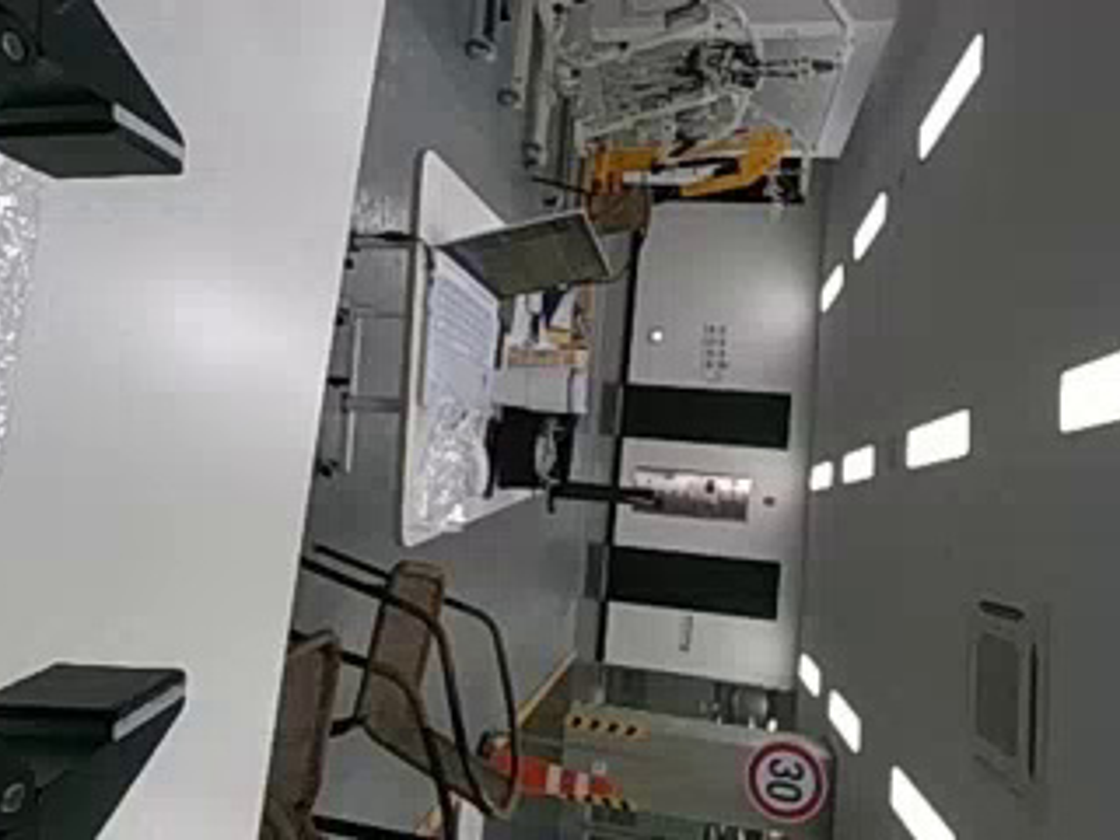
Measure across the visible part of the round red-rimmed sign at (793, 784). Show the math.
Actual size ≈ 45.6 cm
Opposite edges: (747, 784), (827, 784)
Apparent size = 827 - 747 = 80 px
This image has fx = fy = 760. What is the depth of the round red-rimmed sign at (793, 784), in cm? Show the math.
Depth = focal length * actual size / apparent size = 760 * 45.6 / 80 = 433.2 cm
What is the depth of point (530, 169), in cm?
458.6
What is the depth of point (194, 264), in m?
0.48
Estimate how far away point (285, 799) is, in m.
1.58
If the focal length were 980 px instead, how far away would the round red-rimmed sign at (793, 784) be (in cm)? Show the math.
Depth = focal length * actual size / apparent size = 980 * 45.6 / 80 = 558.6 cm
